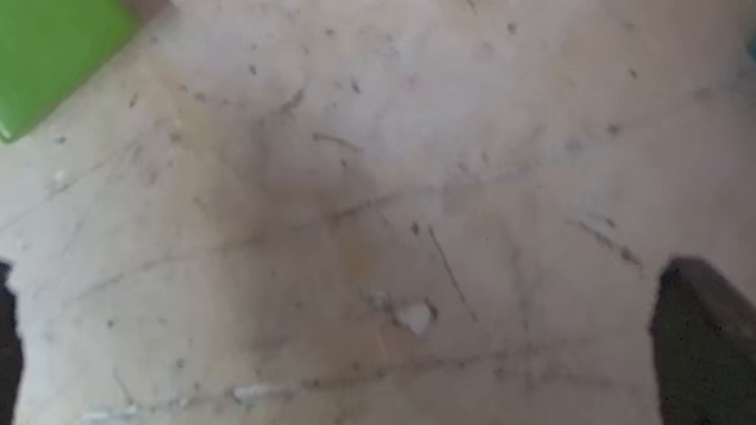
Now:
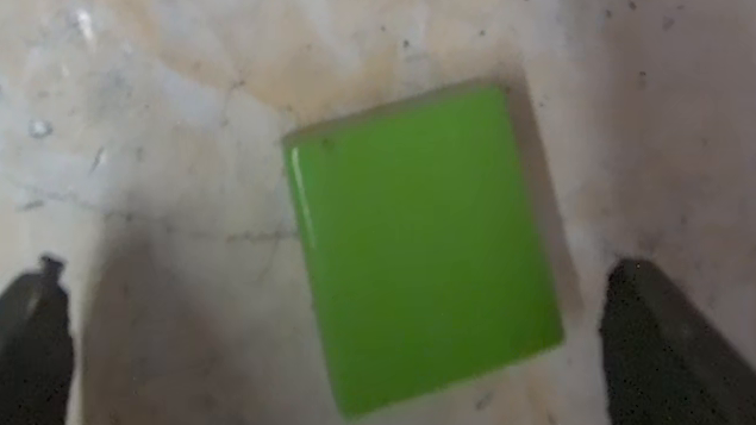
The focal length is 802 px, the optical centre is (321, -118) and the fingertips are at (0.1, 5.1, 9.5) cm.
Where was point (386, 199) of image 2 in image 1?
out of view
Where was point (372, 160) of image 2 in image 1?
out of view
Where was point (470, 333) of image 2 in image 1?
[70, 53]
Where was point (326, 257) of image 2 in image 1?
out of view
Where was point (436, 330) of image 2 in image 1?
[46, 62]
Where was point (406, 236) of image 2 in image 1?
[3, 18]
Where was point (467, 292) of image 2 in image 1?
[59, 30]
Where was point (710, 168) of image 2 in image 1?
out of view
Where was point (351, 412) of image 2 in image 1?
[13, 139]
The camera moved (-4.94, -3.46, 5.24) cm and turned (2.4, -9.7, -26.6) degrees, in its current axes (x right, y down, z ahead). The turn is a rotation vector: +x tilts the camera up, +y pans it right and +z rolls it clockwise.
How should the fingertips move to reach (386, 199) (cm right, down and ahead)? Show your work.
In image 1: out of view, so can't triangulate
Depth by eye ≈ 10.0 cm
Right of the camera ≈ 0.8 cm
Down from the camera ≈ 3.7 cm
Offset = (right, down, depth) - fingertips = (0.8, 3.7, 10.0) - (0.1, 5.1, 9.5) = (0.7, -1.4, 0.5) cm
Between the fingers? maybe
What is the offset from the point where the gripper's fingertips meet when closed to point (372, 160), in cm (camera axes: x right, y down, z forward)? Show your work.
In image 1: out of view, so can't triangulate
Depth by eye ≈ 10.1 cm
Right of the camera ≈ 0.6 cm
Down from the camera ≈ 3.3 cm
Offset = (right, down, depth) - fingertips = (0.6, 3.3, 10.1) - (0.1, 5.1, 9.5) = (0.5, -1.8, 0.6) cm
Between the fingers? maybe
